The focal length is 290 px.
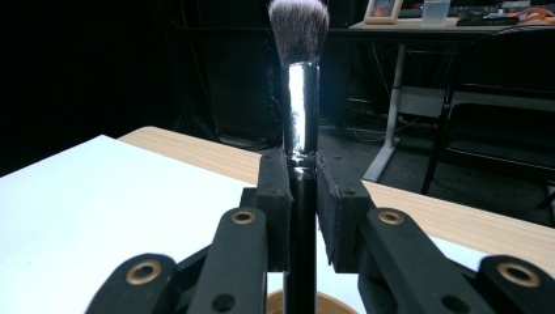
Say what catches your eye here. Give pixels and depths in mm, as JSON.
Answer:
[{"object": "makeup brush", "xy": [301, 111], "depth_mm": 91}]

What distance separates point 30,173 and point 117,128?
860 millimetres

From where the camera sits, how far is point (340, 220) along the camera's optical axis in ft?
0.23

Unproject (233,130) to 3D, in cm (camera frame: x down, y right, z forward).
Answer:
(-16.4, -27.0, 177.4)

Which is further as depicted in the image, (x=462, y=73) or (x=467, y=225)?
(x=462, y=73)

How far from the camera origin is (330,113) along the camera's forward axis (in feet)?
6.69

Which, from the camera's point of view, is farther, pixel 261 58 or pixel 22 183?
pixel 261 58

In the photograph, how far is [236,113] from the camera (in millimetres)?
1717

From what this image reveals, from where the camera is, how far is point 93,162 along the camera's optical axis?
49.8 cm

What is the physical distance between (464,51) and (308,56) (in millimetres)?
916

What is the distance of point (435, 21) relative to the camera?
3.318ft

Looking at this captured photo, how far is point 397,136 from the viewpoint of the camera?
1.84 m

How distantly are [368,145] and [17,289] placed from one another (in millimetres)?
1718

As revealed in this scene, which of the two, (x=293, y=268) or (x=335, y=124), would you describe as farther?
(x=335, y=124)

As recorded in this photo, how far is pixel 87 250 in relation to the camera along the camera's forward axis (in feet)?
1.05

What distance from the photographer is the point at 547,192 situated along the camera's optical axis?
4.273 feet

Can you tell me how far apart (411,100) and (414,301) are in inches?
65.00

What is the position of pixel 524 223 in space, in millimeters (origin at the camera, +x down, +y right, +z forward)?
(77, 286, 327)
